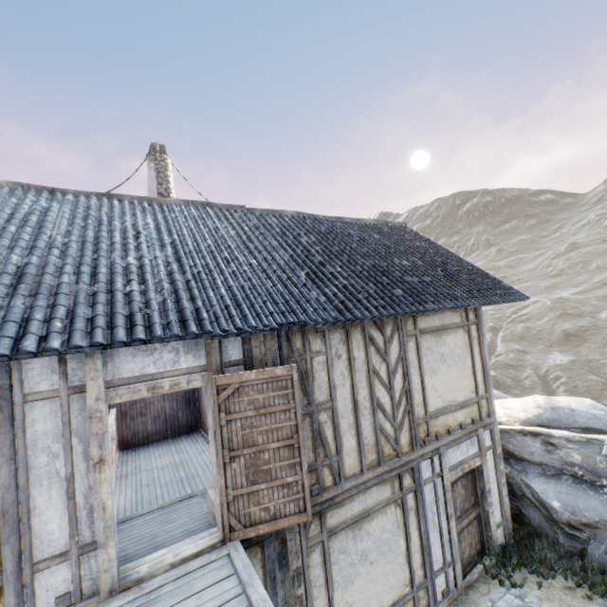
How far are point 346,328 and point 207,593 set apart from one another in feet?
12.8

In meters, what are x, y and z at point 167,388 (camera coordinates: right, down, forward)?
(-1.77, 1.11, 3.95)

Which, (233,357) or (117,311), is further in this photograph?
(233,357)

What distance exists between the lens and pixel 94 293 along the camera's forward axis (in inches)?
148

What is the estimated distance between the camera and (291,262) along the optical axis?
19.3 feet

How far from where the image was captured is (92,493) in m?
3.49

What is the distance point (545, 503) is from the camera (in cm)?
714

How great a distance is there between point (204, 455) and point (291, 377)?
4327 millimetres

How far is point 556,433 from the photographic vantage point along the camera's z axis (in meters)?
7.55

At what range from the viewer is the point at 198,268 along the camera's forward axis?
4.79 meters

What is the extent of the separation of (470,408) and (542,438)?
103 inches

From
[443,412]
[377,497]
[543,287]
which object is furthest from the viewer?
[543,287]

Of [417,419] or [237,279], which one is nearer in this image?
[237,279]

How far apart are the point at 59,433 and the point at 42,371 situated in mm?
727

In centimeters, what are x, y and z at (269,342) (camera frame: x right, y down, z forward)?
(-52, 61, 471)

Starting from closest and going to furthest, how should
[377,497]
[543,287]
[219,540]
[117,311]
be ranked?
[117,311] → [219,540] → [377,497] → [543,287]

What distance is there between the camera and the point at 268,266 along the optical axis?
5508 mm

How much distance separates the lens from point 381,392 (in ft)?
18.9

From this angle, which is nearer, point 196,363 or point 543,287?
point 196,363

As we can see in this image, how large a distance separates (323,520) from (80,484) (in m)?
3.49

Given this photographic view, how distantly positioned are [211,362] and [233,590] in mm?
2542

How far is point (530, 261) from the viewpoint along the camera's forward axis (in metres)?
61.3

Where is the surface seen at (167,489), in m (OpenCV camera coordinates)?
(-2.60, 3.55, 5.79)
